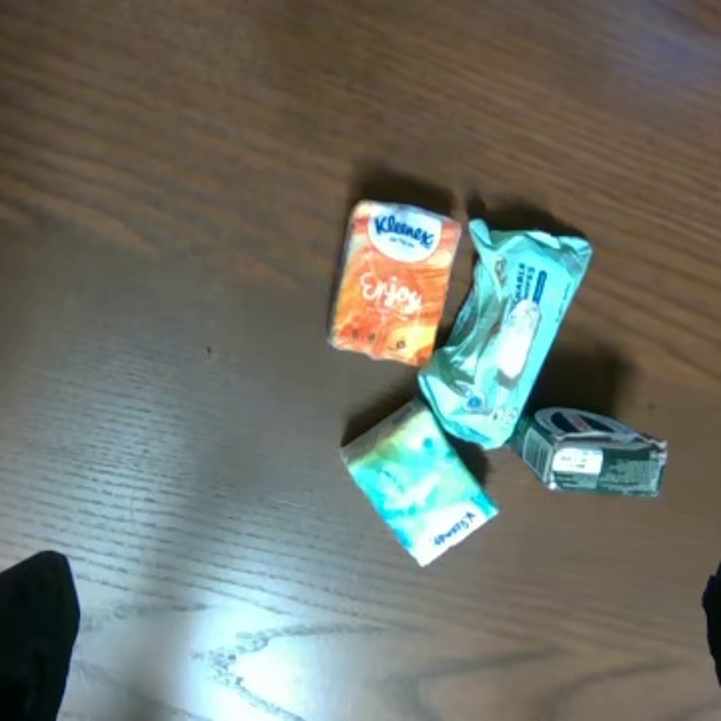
<question>How far in the gripper's pointing direction does the orange packet near column 401, row 241 lie beyond the fingertips?</question>
<answer>roughly 236mm</answer>
<question>How far do the fingertips need to slide left or right to match up with the orange packet near column 401, row 241?</question>
<answer>8mm right</answer>
<question>Checking alignment with the green packet near column 587, row 453: does the arm go left or right?</question>
<answer>right</answer>
<question>how far ahead along the gripper direction is the green packet near column 587, row 453</question>
<answer>roughly 193mm</answer>
<question>How much further along its pointing direction must the tool tip go to reach the level of the teal packet near column 481, row 371?</question>
<answer>roughly 223mm</answer>
